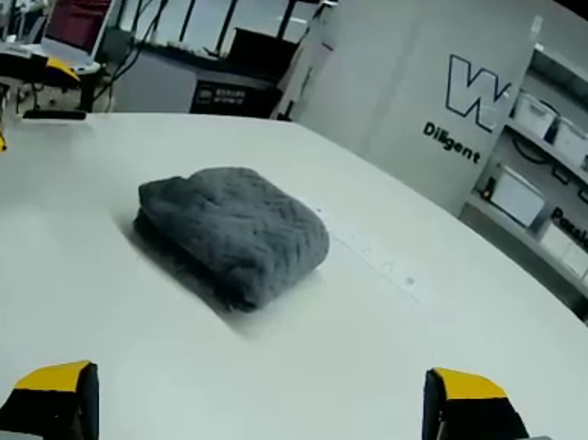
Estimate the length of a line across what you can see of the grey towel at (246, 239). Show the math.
True size ≈ 17.1 cm
Endpoints: (172, 178), (297, 280)
Size in pixels = sqrt((297 - 172)^2 + (280 - 178)^2) = 161 px
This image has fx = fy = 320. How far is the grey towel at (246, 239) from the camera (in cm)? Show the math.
Distance from the camera = focal length * true size / size in pixels = 320 * 17.1 / 161 = 34.0 cm
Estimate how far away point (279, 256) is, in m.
0.31
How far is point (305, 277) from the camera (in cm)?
38.7
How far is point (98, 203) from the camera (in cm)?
37.9
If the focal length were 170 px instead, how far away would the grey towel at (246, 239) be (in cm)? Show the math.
Distance from the camera = focal length * true size / size in pixels = 170 * 17.1 / 161 = 18.1 cm
